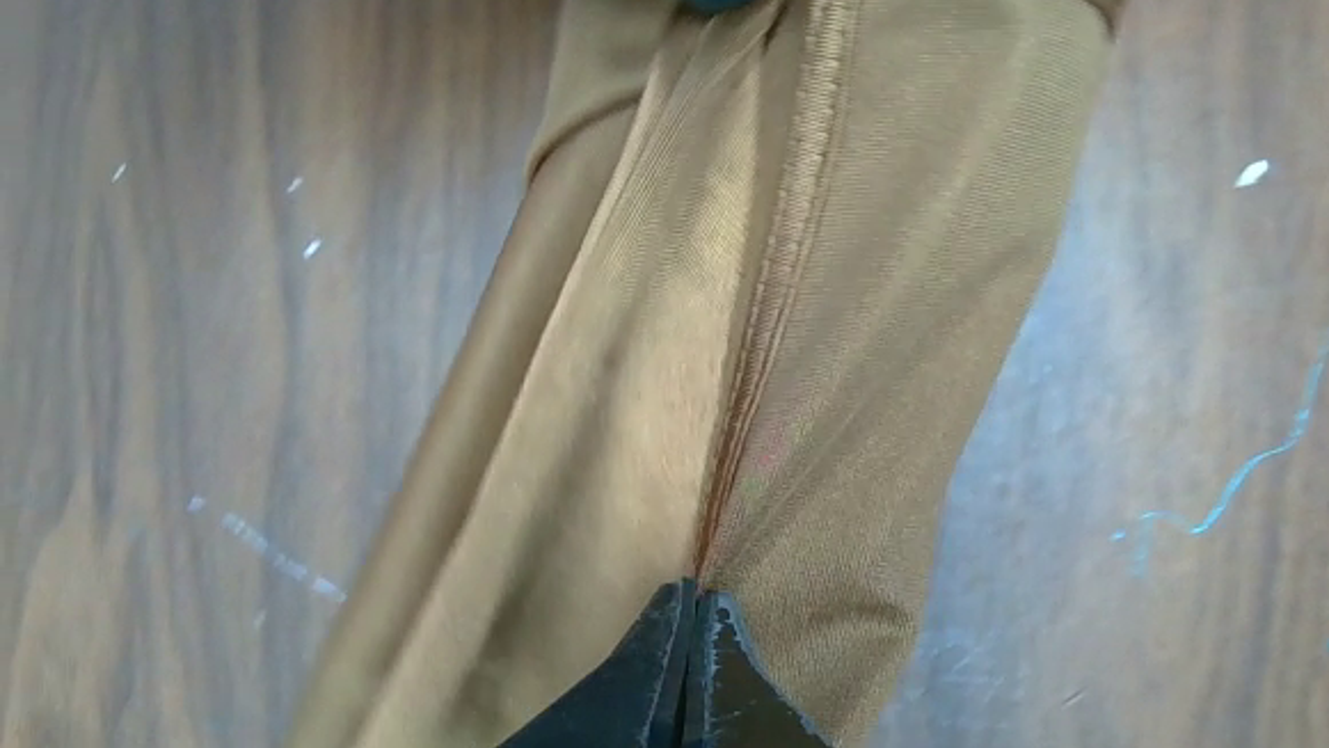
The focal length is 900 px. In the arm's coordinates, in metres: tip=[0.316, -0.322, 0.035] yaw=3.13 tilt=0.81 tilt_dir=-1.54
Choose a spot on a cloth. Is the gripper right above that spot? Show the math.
Cloth: at (781, 243)
Going straight down, the gripper lands at: (706, 588)
Error right in the image ≈ 0.013 m
Error up in the image ≈ 0.061 m
Image right, in the arm's axes = (cos(yaw), sin(yaw)) = (cos(3.13), sin(3.13)) = (-1.000, 0.012)
Image up, in the arm's axes = (-sin(yaw), cos(yaw)) = (-0.012, -1.000)
Move = error right · image right + error up · image up = 0.013 · (-1.000, 0.012) + 0.061 · (-0.012, -1.000) = (-0.014, -0.061) m
New position = tip + move = (0.316, -0.322) + (-0.014, -0.061) = (0.302, -0.383) m
Distance to move = √((-0.014)² + (-0.061)²) = 0.063 m
Lined up (within 0.02 m)? 0.063 ≥ 0.02, so no
